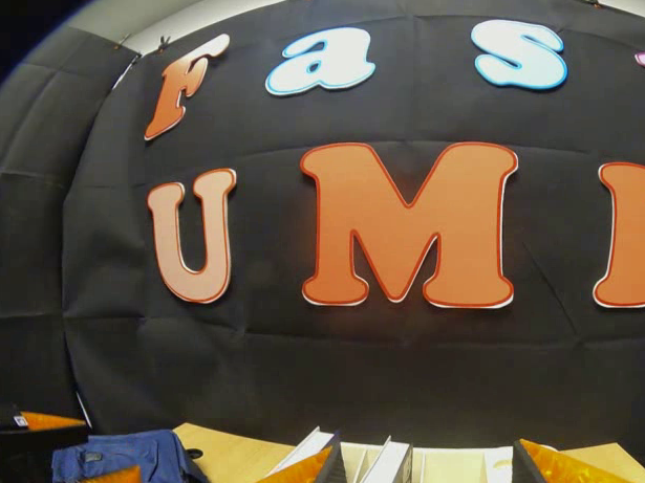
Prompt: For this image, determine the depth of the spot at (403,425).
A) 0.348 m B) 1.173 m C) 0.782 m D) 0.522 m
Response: D

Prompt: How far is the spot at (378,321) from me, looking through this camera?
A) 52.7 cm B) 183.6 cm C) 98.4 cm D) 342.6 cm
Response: A

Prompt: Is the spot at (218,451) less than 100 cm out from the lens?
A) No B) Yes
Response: B

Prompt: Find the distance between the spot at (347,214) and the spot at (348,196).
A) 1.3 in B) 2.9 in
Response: A

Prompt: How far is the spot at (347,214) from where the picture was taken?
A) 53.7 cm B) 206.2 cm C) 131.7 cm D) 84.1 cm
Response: A

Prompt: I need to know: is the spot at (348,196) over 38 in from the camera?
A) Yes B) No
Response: B

